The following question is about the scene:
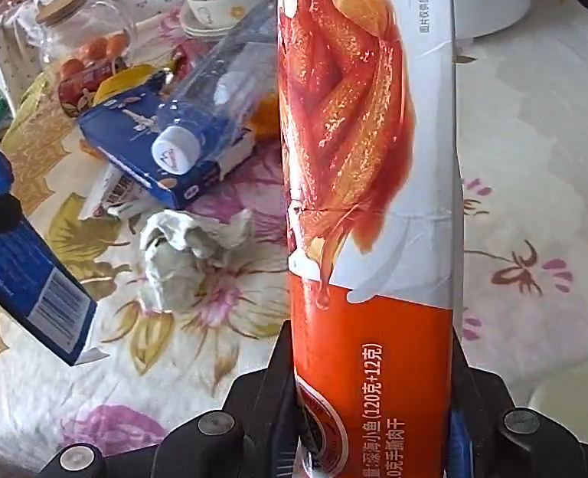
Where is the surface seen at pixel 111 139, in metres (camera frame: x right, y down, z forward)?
(-0.166, -0.085, 0.395)

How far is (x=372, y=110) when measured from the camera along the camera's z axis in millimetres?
79

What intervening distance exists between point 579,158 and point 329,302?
0.297 m

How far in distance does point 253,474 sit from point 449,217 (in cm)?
5.5

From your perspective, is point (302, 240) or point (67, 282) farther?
point (67, 282)

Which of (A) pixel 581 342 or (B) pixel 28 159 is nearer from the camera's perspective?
(A) pixel 581 342

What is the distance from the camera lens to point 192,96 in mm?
315

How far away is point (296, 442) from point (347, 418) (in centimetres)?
1.4

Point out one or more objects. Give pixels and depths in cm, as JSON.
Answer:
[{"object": "crumpled tissue", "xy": [191, 246], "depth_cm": 30.4}]

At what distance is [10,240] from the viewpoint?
20.8cm

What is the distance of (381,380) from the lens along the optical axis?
8.3 centimetres

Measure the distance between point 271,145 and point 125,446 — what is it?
0.265 metres

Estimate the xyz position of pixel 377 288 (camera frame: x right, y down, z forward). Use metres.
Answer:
(0.015, 0.009, 0.081)

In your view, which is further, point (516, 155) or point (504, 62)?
point (504, 62)

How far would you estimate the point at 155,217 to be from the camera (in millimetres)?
329

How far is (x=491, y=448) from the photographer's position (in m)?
0.071

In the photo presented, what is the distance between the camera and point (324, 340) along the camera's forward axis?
0.280ft

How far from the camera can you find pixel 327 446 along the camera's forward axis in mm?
90
